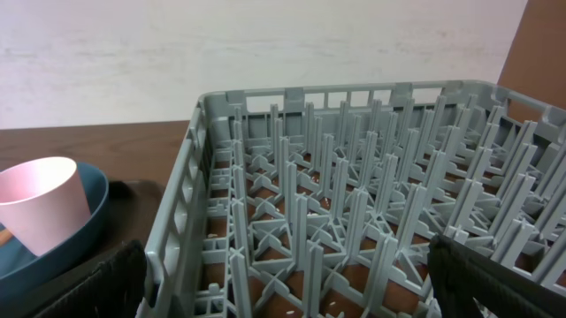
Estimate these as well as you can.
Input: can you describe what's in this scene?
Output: a grey plastic dish rack with lots of upright prongs sits on a dark brown wooden surface. to its left, a pale pink cup lies tipped over in a dark blue dish. there's a plain whitish wall behind everything.
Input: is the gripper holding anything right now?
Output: no, the gripper doesn't look like it's holding anything.
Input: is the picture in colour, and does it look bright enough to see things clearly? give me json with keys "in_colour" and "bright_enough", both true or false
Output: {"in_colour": true, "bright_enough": true}
Input: From the surface at (370,58), how far is the surface at (78,132)? Roughly is fine.
Output: 23 inches
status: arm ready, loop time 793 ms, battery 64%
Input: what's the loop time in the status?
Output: 793 ms
